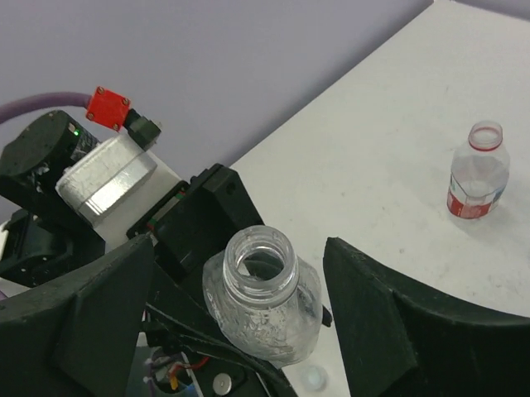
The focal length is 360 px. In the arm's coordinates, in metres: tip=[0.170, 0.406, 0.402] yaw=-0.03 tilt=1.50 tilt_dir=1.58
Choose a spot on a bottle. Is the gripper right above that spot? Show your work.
Bottle: at (480, 157)
Going straight down, the gripper lands at: (376, 380)
Gap right in the image ≈ 0.171 m
Gap up in the image ≈ 0.192 m
Image right, in the arm's axes = (cos(yaw), sin(yaw)) = (cos(-0.03), sin(-0.03)) = (1.000, -0.030)
Image up, in the arm's axes = (-sin(yaw), cos(yaw)) = (0.030, 1.000)
Move = gap right × image right + gap up × image up = 0.171 × (1.000, -0.030) + 0.192 × (0.030, 1.000) = (0.177, 0.187) m
Goal = tip + move = (0.170, 0.406) + (0.177, 0.187) = (0.347, 0.593) m
Length of the move = √(0.177² + 0.187²) = 0.257 m
Lined up (within 0.02 m)? 0.257 ≥ 0.02, so no
